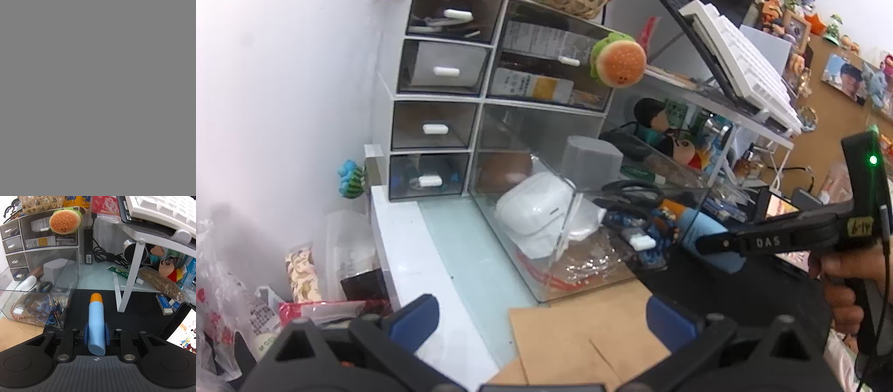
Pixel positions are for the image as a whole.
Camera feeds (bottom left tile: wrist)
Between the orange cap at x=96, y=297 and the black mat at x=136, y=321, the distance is 9.4cm.
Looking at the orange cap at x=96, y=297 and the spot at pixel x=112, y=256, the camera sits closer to the orange cap at x=96, y=297.
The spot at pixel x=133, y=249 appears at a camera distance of 13.3cm.
